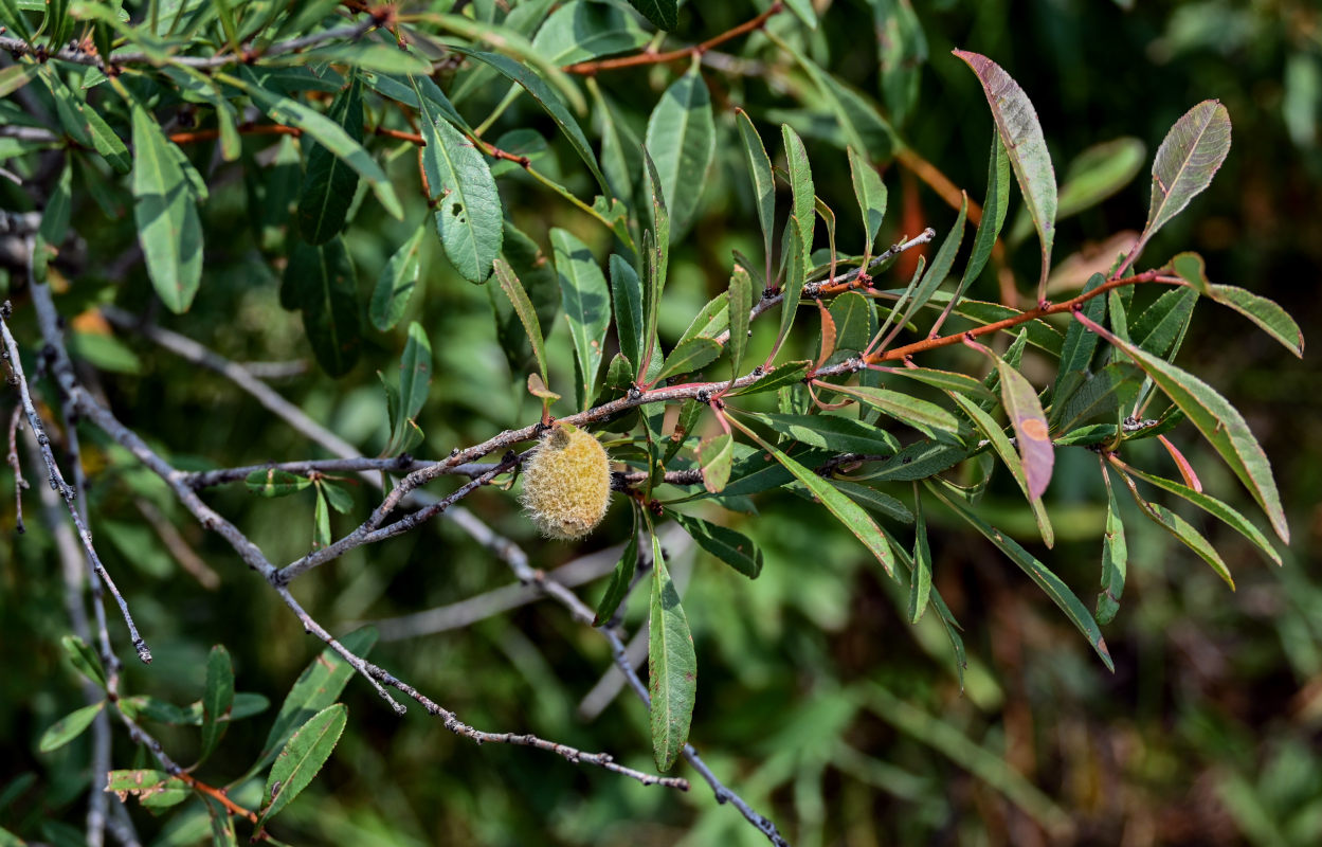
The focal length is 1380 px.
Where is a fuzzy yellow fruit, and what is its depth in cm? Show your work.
Position in the image: (567, 483)
Edge pixels: (562, 538), (572, 426)
Apparent span = √((572 - 562)² + (538 - 426)²) = 112 px
Actual span ≈ 2.1 cm
Distance from the camera = focal length × actual span / apparent span = 1380 × 2.1 / 112 = 25.9 cm
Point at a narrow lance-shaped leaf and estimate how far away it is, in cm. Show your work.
Position in the image: (1020, 148)
Edge pixels: (983, 56), (1045, 288)
Apparent span = √((1045 - 983)² + (288 - 56)²) = 240 px
Actual span ≈ 4.4 cm
Distance from the camera = focal length × actual span / apparent span = 1380 × 4.4 / 240 = 25.3 cm
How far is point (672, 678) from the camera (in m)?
0.270
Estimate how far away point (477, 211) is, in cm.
27.4
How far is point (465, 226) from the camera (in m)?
0.273
